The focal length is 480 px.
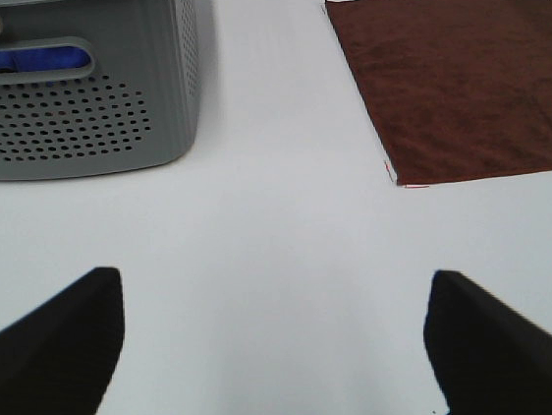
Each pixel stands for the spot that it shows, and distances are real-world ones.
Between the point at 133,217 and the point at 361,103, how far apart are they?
27.5 centimetres

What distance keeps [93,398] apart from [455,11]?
685 mm

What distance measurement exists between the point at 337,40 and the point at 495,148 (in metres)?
0.239

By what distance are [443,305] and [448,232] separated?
341 mm

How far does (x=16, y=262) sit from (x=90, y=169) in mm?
101

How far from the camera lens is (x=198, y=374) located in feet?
1.177

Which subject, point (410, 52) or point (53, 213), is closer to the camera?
point (53, 213)

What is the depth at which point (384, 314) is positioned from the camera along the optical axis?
38.8 cm

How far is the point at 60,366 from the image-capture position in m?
0.090

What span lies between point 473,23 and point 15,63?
0.549 meters

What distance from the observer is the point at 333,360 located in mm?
366

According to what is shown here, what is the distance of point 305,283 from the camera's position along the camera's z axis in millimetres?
402

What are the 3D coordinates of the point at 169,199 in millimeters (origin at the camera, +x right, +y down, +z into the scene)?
(-99, -8, 453)

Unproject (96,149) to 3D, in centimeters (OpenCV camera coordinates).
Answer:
(-16.0, -5.1, 43.2)

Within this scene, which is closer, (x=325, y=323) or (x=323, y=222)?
(x=325, y=323)

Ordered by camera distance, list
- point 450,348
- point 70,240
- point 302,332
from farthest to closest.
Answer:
point 70,240 → point 302,332 → point 450,348

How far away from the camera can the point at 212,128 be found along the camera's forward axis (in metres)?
0.509

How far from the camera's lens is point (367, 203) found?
1.485ft

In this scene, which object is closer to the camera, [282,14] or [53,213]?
[53,213]

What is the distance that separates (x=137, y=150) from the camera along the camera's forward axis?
44.4cm

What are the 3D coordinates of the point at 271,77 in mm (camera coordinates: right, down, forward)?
(-5, -153, 562)

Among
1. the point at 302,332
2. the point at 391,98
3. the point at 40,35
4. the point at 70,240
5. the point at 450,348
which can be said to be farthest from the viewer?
the point at 391,98

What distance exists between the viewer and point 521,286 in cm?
40.4
